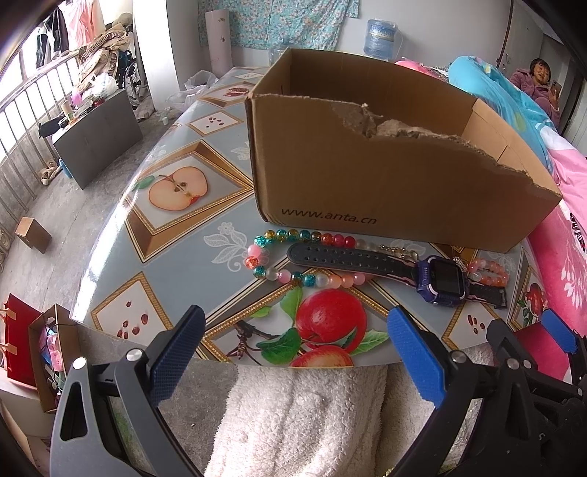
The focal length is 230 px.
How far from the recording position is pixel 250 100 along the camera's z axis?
0.098m

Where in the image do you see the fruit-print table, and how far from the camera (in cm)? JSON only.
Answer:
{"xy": [176, 257], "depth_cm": 17.1}

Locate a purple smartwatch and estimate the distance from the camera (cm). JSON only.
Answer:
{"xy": [442, 281], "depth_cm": 15.3}

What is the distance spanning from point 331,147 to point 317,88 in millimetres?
216

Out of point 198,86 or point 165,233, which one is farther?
point 198,86

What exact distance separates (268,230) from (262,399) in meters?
0.137

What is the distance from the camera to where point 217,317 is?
149 millimetres

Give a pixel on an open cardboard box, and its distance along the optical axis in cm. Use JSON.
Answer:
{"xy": [385, 176], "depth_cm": 13.4}

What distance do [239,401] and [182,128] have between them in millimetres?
356

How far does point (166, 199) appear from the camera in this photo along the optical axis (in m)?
0.201

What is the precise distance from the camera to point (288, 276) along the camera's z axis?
6.37 inches

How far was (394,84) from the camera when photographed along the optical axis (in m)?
0.242

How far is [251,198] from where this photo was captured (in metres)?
0.210

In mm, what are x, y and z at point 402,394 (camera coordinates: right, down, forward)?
(99, 134, 156)

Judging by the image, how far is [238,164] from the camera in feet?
0.774

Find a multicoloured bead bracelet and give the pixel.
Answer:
[273,257]

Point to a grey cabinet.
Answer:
[97, 136]

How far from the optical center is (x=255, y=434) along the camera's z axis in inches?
5.06

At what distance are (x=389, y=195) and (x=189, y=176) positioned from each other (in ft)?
0.660

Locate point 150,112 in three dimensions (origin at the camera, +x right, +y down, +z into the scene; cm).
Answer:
(-114.6, -107.8, 129.7)

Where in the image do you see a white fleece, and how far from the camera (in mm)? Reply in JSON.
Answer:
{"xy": [305, 415], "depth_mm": 130}

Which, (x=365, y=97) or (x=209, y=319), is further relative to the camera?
(x=365, y=97)

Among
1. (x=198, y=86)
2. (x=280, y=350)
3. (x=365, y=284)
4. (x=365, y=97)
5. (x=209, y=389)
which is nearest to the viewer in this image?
(x=280, y=350)
